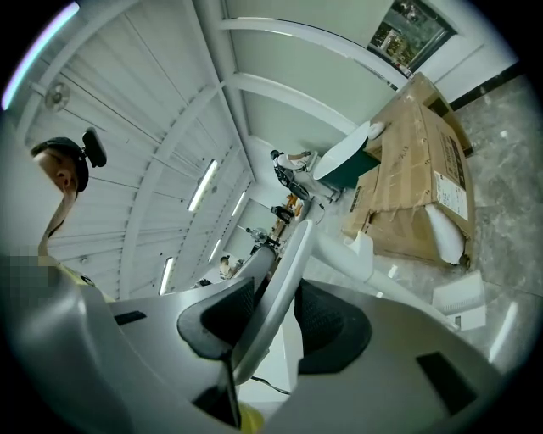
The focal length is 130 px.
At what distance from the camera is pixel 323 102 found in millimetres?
1310

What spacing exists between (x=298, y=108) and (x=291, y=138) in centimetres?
81.8

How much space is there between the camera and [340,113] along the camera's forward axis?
4.342 feet

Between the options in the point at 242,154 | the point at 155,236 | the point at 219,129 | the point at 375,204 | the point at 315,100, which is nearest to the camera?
the point at 375,204

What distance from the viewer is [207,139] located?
2.22 meters

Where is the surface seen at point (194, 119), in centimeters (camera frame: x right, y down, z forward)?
(-129.0, -160.1, 165.0)

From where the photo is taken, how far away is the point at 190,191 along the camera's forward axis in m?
2.58

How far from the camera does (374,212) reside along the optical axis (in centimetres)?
45.7

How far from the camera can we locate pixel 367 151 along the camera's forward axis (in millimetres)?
896

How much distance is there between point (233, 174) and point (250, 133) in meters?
1.59

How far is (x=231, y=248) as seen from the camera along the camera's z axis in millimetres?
5612

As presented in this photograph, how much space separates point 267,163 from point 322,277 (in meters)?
3.64

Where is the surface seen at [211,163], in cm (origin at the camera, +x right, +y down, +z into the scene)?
(-120.2, -104.7, 231.2)

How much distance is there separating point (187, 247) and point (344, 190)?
4.33 m

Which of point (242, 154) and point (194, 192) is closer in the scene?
point (194, 192)

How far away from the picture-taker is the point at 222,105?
1804 mm

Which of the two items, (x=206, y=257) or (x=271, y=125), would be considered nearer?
(x=271, y=125)
